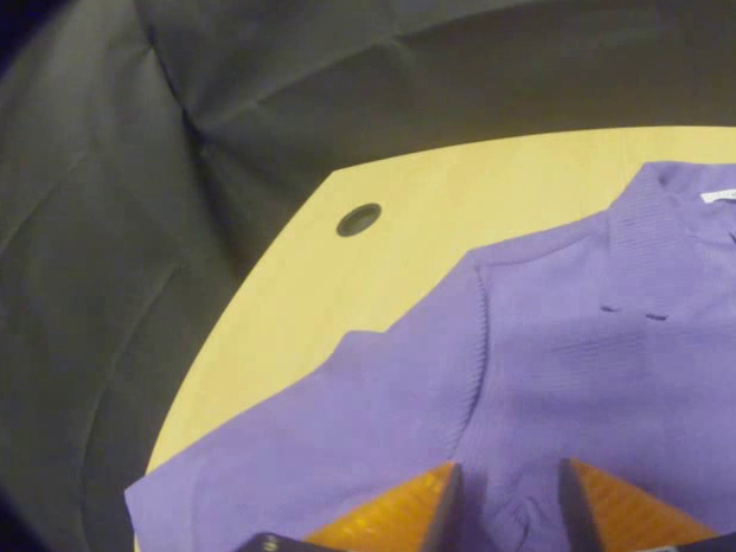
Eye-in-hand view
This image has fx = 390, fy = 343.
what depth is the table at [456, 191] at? ~37.2 centimeters.
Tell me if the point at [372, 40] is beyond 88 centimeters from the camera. No.
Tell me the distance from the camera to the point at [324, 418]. ~22.7 centimeters.
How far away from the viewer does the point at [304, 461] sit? ~20.9 centimeters.
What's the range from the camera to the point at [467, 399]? ~18.4 centimeters.
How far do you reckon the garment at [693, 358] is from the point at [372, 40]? ~49.5 centimeters.
